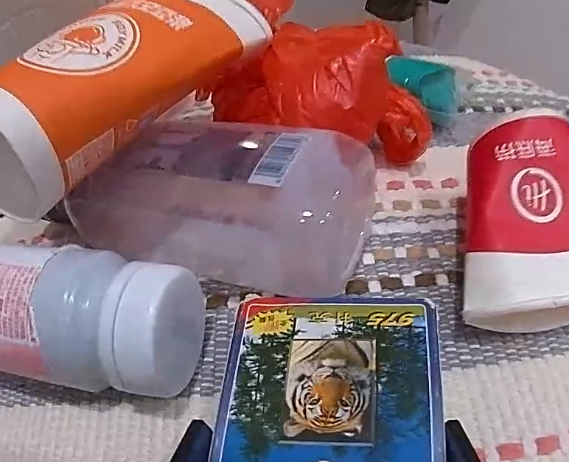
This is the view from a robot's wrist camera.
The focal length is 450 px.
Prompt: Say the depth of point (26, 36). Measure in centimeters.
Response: around 147.3 cm

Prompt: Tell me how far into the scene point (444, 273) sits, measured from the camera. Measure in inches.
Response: around 6.3 in

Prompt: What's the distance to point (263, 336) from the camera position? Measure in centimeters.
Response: around 13.5 cm

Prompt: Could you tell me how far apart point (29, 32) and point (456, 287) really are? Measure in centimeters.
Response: around 191.7 cm

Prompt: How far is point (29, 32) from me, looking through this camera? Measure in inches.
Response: around 58.5 in

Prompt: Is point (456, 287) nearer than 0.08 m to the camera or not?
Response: no

